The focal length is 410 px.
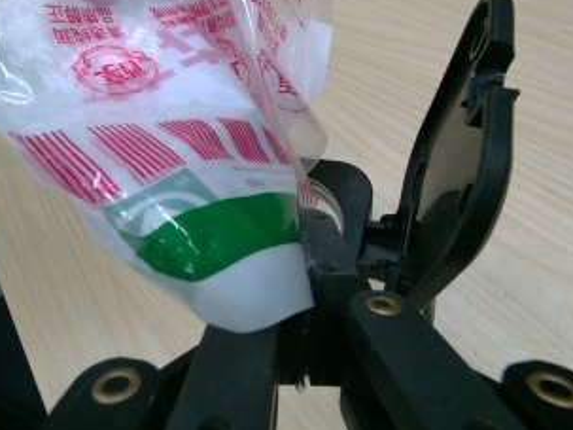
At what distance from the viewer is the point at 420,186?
14.4 centimetres

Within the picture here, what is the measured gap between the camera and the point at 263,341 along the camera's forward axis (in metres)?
0.065

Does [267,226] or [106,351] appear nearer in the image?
[267,226]

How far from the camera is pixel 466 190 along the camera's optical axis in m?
0.077

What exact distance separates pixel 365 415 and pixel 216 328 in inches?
1.11

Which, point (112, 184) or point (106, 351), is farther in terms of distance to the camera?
point (106, 351)

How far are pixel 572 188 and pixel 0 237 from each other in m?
0.387

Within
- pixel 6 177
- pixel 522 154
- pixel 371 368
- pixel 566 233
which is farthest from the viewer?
pixel 6 177

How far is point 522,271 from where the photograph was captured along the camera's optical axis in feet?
0.737

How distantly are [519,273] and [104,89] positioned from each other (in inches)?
8.78

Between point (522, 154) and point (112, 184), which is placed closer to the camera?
point (112, 184)

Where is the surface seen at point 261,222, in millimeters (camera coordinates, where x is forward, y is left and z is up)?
(73, 4, -1)

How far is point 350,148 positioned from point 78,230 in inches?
8.04

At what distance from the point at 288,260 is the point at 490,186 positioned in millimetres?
36

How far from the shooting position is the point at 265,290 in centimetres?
7.0

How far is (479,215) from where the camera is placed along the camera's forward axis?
0.238 ft

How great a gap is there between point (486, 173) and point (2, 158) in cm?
40.2

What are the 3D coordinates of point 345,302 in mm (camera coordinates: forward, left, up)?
(78, -11, -16)

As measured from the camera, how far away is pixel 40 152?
0.067m

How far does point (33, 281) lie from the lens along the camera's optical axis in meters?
0.271

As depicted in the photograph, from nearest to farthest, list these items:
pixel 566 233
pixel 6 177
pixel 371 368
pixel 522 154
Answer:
pixel 371 368 < pixel 566 233 < pixel 522 154 < pixel 6 177

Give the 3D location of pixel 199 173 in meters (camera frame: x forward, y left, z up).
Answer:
(0.070, 0.015, 0.007)

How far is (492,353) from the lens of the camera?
20.5 cm
